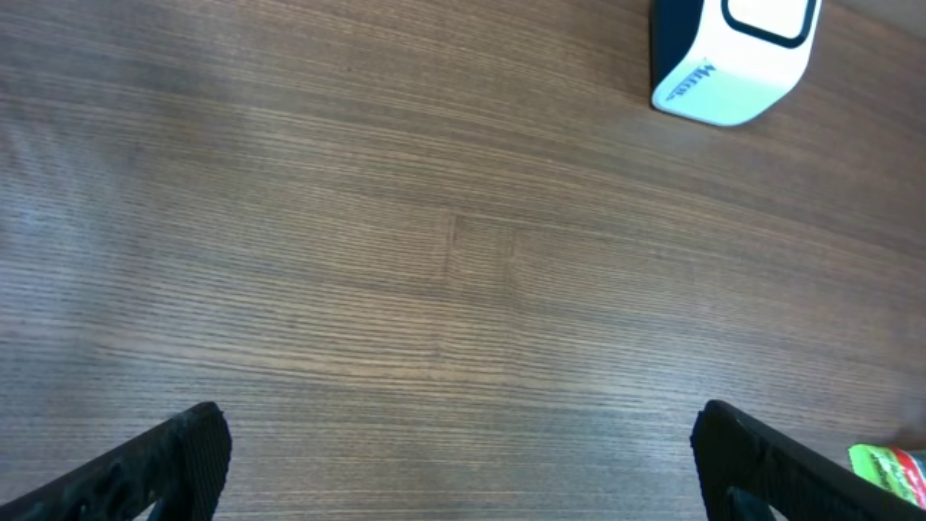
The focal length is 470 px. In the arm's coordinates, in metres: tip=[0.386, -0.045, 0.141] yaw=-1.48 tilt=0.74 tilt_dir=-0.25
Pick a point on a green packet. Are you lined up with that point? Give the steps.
Green packet: pixel (889, 468)
Where the gripper would land, going straight down: (373, 395)
Gap right in the picture ≈ 0.351 m
Gap up in the picture ≈ -0.050 m
Picture right, in the arm's axes = (cos(yaw), sin(yaw)) = (cos(-1.48), sin(-1.48)) = (0.091, -0.996)
Picture up, in the arm's axes = (-sin(yaw), cos(yaw)) = (0.996, 0.091)
Move = gap right · picture right + gap up · picture up = 0.351 · (0.091, -0.996) + (-0.050) · (0.996, 0.091) = (-0.018, -0.354) m
Goal = tip + move = (0.386, -0.045) + (-0.018, -0.354) = (0.368, -0.399) m
Distance to move = √((-0.018)² + (-0.354)²) = 0.354 m
Lined up (within 0.02 m)? 0.354 ≥ 0.02, so no
